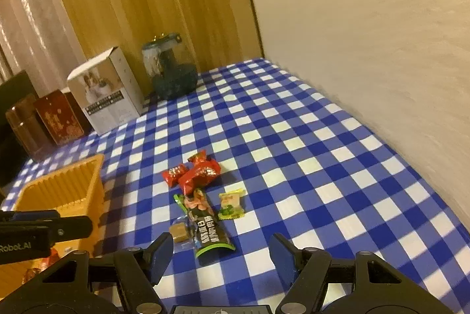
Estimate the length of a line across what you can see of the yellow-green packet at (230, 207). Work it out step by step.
Actual span ~ 3.7 cm
Endpoints: (230, 191), (231, 219)
Apparent span = sqrt((231 - 230)**2 + (219 - 191)**2) = 28 px
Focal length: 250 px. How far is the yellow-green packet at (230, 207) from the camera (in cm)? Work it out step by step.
Distance from the camera = focal length * actual span / apparent span = 250 * 3.7 / 28 = 33.0 cm
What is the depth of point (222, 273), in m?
0.253
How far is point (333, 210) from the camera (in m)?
0.270
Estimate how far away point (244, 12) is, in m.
0.609
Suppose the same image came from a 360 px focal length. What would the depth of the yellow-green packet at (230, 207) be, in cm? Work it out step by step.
Distance from the camera = focal length * actual span / apparent span = 360 * 3.7 / 28 = 47.6 cm
